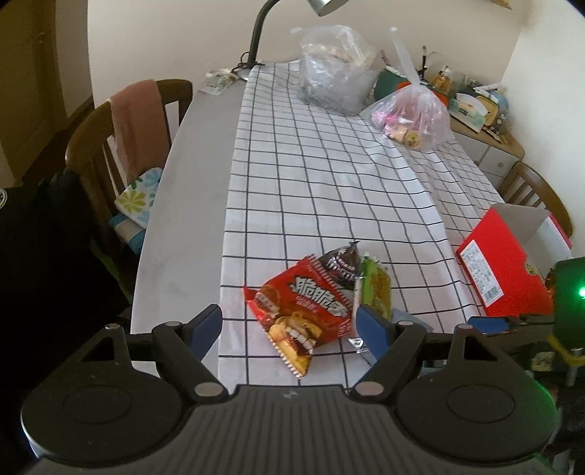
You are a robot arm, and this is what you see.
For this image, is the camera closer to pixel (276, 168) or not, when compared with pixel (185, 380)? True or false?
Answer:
false
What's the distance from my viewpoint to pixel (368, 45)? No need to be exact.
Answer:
Its depth is about 554 millimeters.
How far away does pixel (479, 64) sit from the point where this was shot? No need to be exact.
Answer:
850 millimeters from the camera.
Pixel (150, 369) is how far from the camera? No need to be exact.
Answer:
The depth is 203 millimeters.
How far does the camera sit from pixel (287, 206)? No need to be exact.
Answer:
About 377 millimeters from the camera.
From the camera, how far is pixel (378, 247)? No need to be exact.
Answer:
I'd estimate 361 millimeters.
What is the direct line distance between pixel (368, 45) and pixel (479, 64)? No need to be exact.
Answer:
833 millimeters or so.
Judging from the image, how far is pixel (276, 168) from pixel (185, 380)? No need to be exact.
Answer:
403 millimeters or so.
